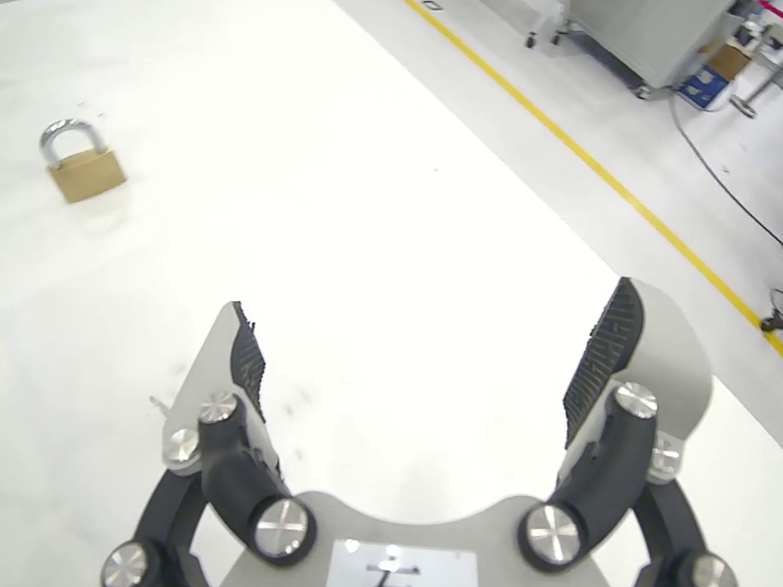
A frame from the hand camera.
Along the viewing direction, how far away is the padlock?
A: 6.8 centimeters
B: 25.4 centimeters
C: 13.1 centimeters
B
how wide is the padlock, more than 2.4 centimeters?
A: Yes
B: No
A
